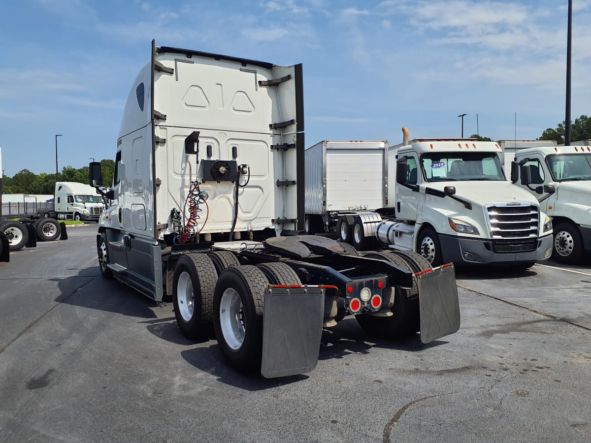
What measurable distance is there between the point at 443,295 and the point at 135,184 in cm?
493

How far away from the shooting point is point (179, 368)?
15.1 feet

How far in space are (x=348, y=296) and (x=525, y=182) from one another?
8118 mm

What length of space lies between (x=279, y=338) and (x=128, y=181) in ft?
16.3

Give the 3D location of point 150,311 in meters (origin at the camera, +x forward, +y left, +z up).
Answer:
(7.05, 2.12, -1.33)

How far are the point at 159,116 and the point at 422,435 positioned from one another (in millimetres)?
5251

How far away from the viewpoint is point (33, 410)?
146 inches

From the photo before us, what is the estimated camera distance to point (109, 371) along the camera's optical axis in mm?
4566

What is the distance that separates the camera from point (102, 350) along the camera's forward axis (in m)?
5.23

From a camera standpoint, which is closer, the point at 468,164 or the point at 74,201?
the point at 468,164

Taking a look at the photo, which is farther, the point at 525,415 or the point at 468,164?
the point at 468,164

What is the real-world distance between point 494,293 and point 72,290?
7440mm

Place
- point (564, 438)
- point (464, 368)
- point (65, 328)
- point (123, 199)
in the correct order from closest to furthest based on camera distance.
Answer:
point (564, 438)
point (464, 368)
point (65, 328)
point (123, 199)

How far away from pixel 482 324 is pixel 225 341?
3364mm

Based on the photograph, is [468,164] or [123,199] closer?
[123,199]

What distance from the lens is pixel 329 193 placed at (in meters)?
16.6

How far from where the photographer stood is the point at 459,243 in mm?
9297

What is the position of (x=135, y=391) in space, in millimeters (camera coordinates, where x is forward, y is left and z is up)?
(4051, 1351, -1434)

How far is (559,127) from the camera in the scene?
51.4 metres

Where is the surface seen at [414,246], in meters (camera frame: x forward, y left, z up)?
(10.72, -2.65, -0.57)

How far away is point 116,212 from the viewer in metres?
8.66

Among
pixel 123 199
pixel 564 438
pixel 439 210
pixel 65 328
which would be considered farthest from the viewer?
pixel 439 210

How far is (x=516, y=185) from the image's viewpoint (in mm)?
12305
